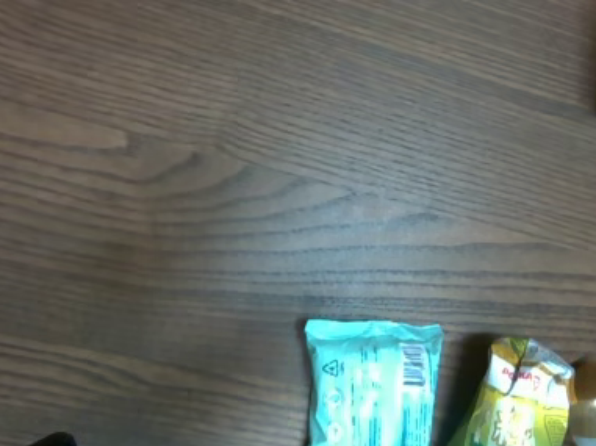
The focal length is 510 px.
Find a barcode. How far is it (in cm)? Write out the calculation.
Pixel: (412, 351)
Endpoints: (413, 345), (413, 385)
Size in the image = 385 − 345 = 40 px
Real size ≈ 2.3 cm
Depth = focal length × real size ÷ size in the image = 510 × 2.3 ÷ 40 = 29.3 cm
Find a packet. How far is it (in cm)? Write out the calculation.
Pixel: (374, 357)
Endpoints: (309, 430), (429, 438)
Size in the image = √((429 − 309)² + (438 − 430)²) = 120 px
Real size ≈ 6.9 cm
Depth = focal length × real size ÷ size in the image = 510 × 6.9 ÷ 120 = 29.3 cm
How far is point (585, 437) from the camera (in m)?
0.30
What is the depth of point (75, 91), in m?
0.28
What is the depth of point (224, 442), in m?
0.30
